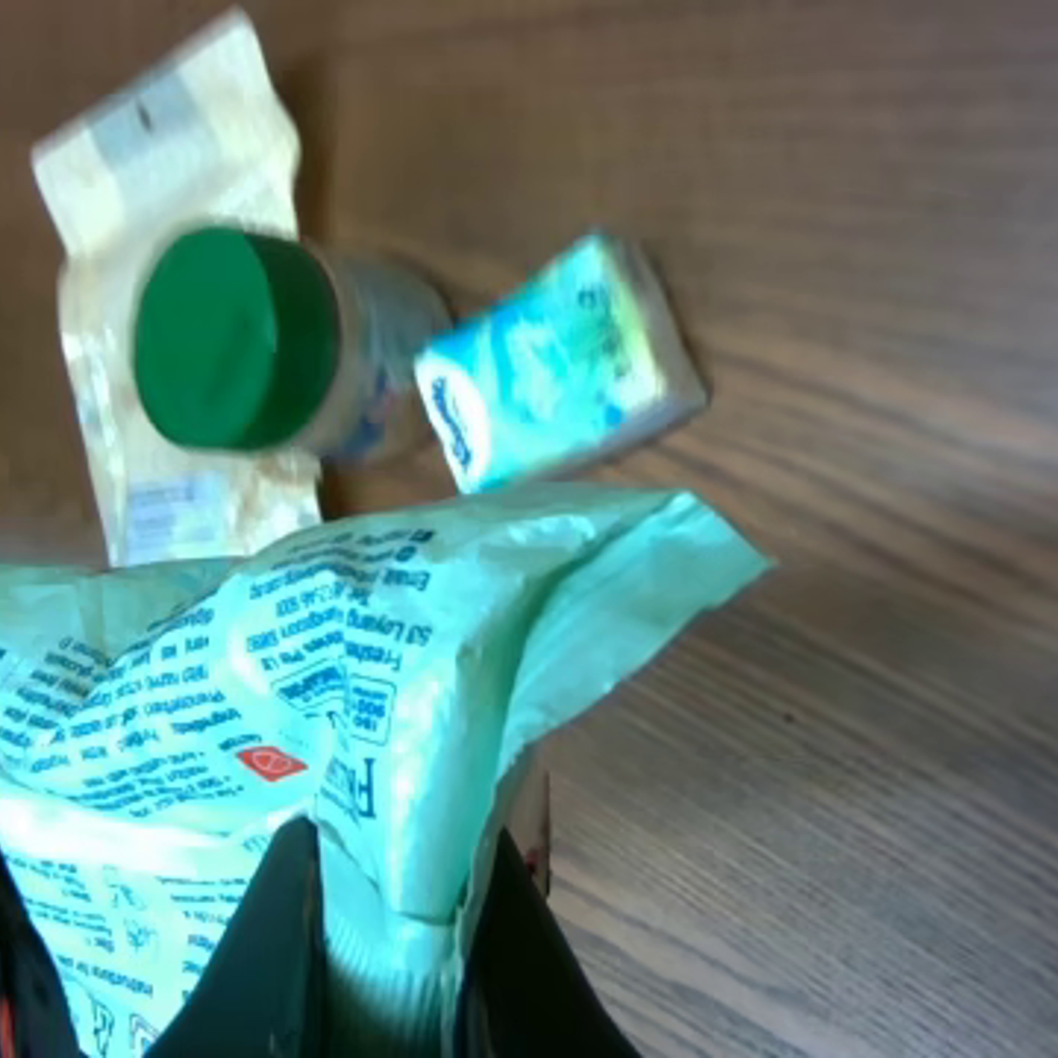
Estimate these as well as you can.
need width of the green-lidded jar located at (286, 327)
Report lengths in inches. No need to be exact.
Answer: Around 2 inches, I'd say.
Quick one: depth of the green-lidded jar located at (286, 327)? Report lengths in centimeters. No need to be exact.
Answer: It's 26 centimeters away.
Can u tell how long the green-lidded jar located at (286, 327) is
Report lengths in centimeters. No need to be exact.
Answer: Roughly 9 centimeters at its longest.
